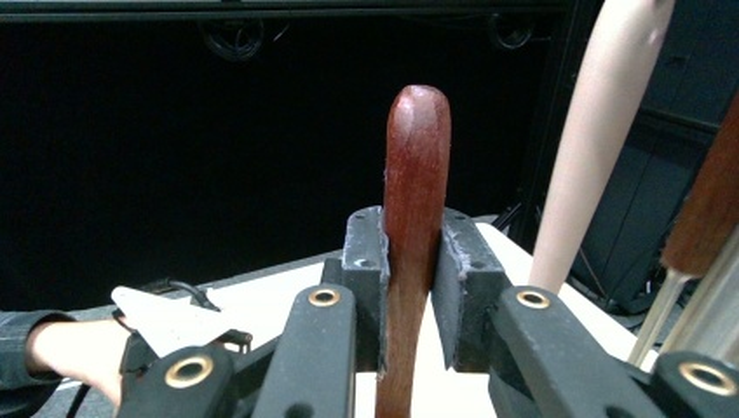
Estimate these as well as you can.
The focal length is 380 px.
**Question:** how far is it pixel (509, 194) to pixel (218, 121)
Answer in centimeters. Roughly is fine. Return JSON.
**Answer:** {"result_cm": 116}

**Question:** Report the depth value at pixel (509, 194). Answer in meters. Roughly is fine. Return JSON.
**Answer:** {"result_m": 1.59}

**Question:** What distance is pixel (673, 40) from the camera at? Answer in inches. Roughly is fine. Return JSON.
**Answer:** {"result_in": 41}

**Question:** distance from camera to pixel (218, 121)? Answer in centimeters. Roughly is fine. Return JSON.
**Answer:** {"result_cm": 100}

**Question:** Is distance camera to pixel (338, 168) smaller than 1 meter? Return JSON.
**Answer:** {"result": false}

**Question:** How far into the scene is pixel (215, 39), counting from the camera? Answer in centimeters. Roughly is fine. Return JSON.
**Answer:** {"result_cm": 90}

